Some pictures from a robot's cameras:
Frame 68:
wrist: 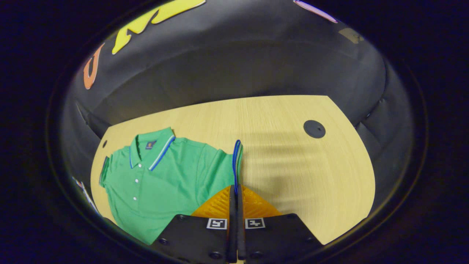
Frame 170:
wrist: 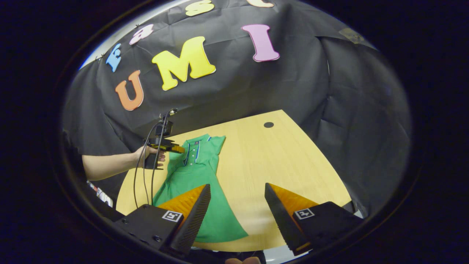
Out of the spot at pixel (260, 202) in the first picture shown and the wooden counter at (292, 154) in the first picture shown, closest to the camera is the spot at pixel (260, 202) in the first picture shown.
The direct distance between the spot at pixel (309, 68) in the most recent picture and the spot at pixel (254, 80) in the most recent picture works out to 369 millimeters.
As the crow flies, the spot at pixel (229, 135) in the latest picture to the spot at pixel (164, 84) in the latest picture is 519 millimeters.
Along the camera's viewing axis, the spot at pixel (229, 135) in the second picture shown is 616 millimeters out.
